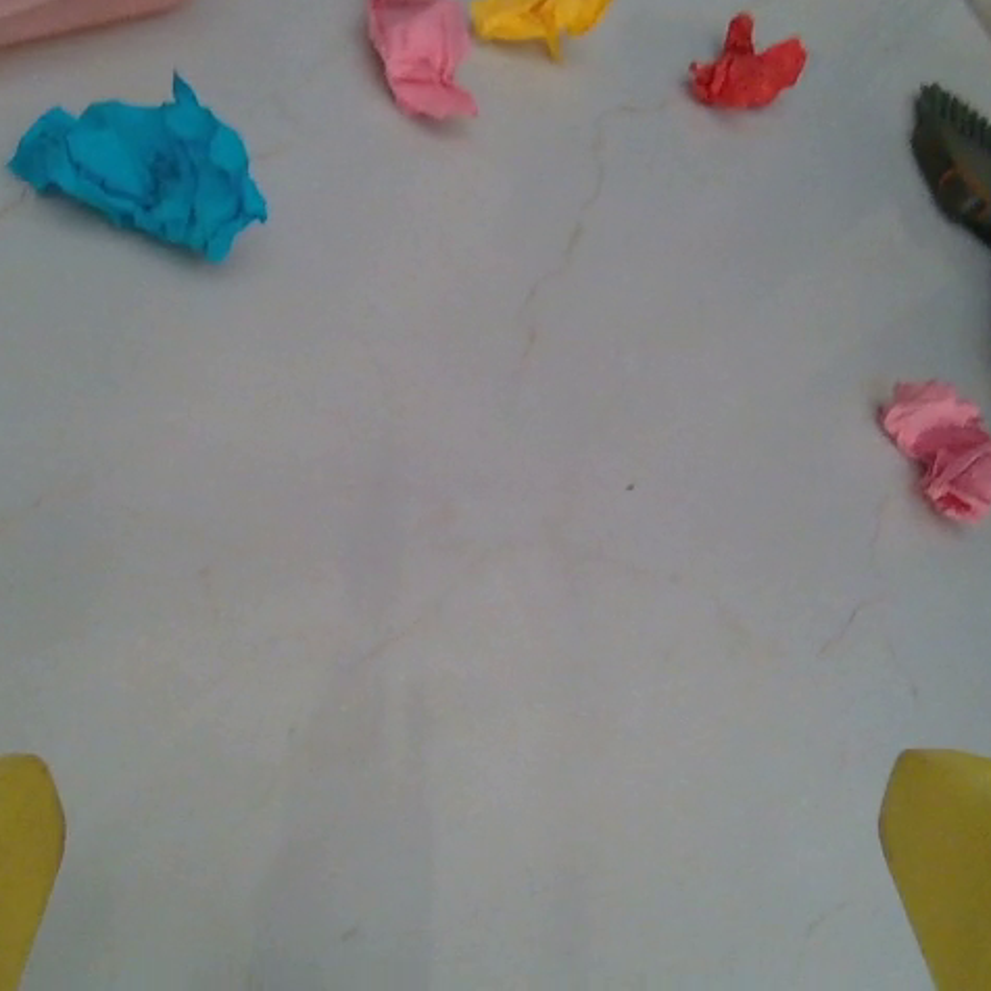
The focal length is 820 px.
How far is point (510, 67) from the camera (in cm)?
35.1
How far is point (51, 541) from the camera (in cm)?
19.2
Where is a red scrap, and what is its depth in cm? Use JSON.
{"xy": [743, 78], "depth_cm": 40.8}
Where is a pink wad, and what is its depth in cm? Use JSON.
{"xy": [416, 26], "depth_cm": 29.9}
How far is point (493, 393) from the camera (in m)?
0.269
